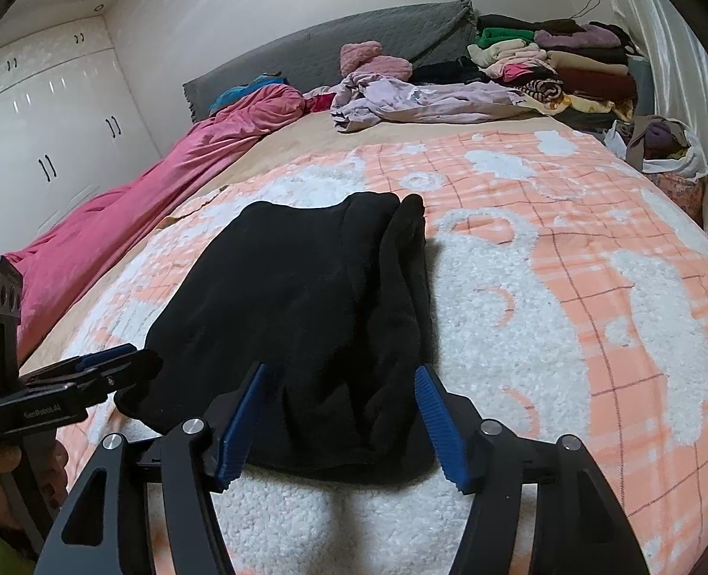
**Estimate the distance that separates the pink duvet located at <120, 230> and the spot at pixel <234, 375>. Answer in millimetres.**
Somewhere around 739 millimetres.

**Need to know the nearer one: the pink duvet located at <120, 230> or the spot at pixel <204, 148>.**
The pink duvet located at <120, 230> is nearer the lens.

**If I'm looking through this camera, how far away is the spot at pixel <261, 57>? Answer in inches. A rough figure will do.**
Roughly 59 inches from the viewpoint.

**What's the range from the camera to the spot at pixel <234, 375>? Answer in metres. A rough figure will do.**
I'd estimate 0.14 metres.

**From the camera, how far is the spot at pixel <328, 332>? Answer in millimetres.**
141 millimetres, roughly.

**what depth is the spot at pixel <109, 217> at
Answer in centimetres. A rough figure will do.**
The camera is 59 centimetres from the spot at pixel <109, 217>.

